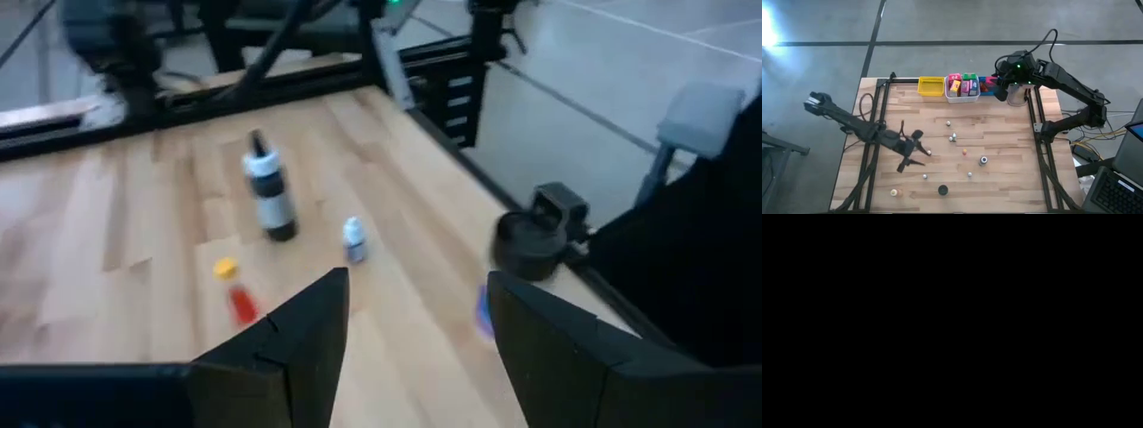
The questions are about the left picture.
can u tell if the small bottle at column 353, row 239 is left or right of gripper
left
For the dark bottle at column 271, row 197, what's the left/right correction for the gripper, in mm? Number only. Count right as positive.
-114
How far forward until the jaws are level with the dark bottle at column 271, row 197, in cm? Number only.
24.4
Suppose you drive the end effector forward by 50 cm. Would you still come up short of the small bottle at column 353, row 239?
nope
